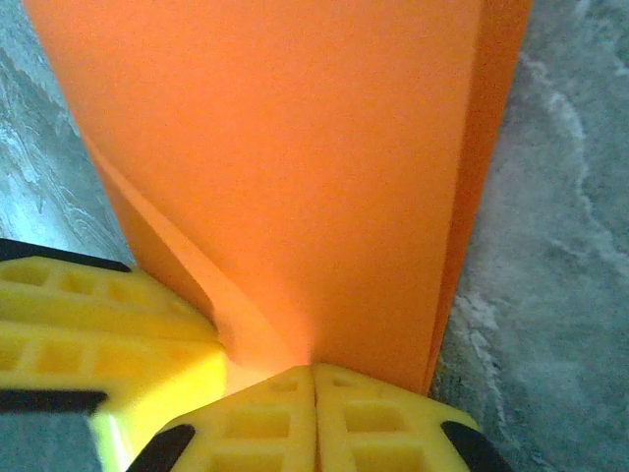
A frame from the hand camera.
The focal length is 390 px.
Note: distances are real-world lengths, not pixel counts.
The straight-line distance between the spot at pixel (311, 249) and the spot at pixel (283, 277) is 12 mm.
The straight-line distance between the spot at pixel (432, 244) and the spot at pixel (205, 317) is 77 mm.
The straight-line distance between the spot at pixel (162, 279) and the spot at pixel (482, 357) is 97 mm.
